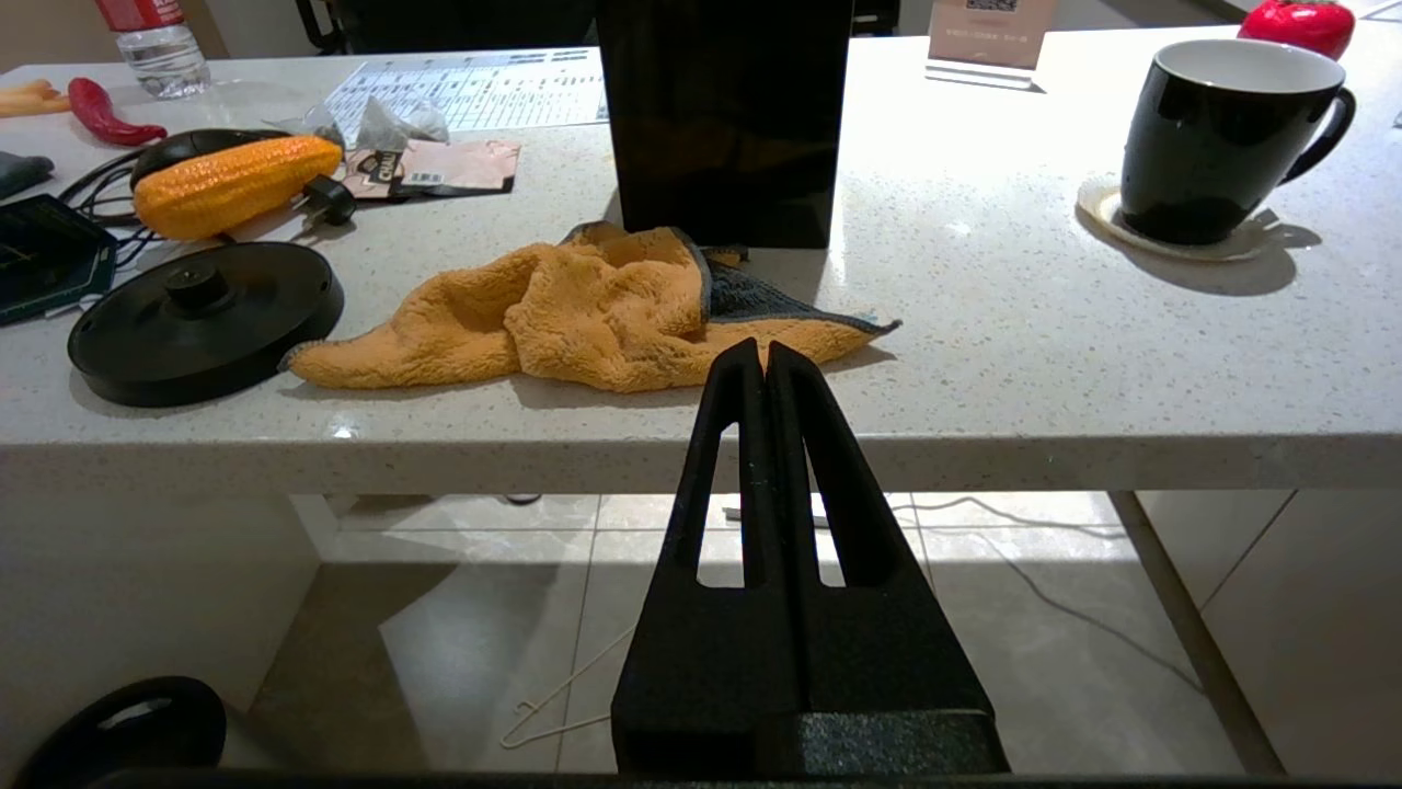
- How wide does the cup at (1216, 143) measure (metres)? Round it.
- Approximately 0.11 metres.
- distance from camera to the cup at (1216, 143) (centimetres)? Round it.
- It's 39 centimetres away.
